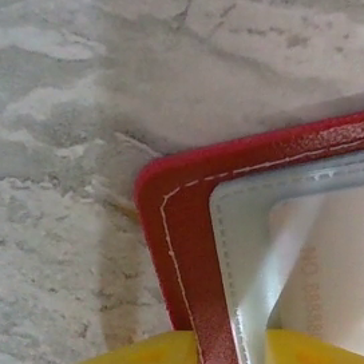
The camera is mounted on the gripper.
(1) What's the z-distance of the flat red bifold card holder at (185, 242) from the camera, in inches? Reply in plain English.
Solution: The flat red bifold card holder at (185, 242) appears at a camera distance of 3.2 inches.
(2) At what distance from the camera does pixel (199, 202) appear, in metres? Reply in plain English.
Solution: The camera sees pixel (199, 202) at a depth of 0.078 metres.
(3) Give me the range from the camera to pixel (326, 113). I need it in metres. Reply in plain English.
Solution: The estimated depth of pixel (326, 113) from the camera is 0.077 metres.
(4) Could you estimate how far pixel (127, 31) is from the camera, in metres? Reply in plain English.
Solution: The z-distance from the camera to pixel (127, 31) is 0.068 metres.
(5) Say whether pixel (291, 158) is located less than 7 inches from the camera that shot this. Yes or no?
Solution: Yes.
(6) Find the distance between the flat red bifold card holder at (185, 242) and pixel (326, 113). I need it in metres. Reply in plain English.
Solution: The Euclidean distance from the flat red bifold card holder at (185, 242) to pixel (326, 113) measures 0.029 metres.
